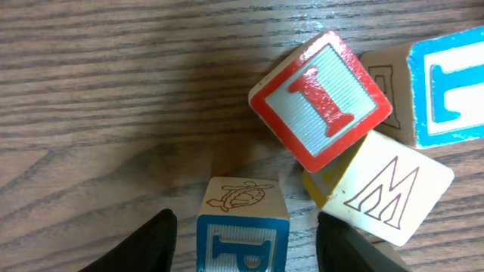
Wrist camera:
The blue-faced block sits 0.082m from the gripper's fingertips.
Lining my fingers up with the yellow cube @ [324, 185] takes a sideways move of 0.028m to the right.
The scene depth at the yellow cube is 0.083m.
